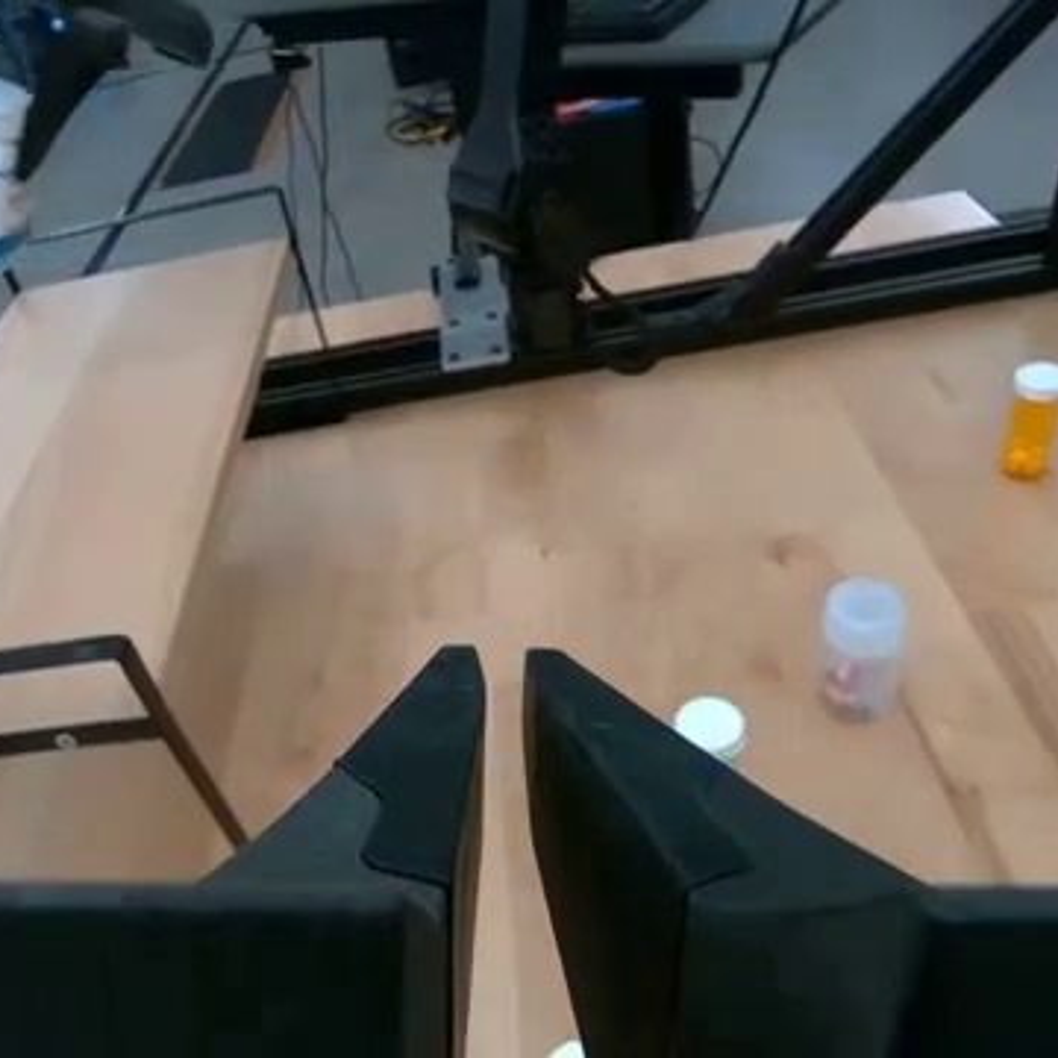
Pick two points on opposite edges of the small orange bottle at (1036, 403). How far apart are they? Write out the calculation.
True span ≈ 6.5 cm
Edge pixels: (1014, 478), (1049, 362)
Apparent span = sqrt((1049 - 1014)^2 + (478 - 362)^2) = 121 px
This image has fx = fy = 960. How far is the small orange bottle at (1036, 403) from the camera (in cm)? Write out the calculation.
Depth = focal length * true span / apparent span = 960 * 6.5 / 121 = 51.6 cm
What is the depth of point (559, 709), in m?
0.088
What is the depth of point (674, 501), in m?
0.572
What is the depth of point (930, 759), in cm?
41.0
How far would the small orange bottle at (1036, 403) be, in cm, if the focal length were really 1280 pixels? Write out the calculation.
Depth = focal length * true span / apparent span = 1280 * 6.5 / 121 = 68.8 cm
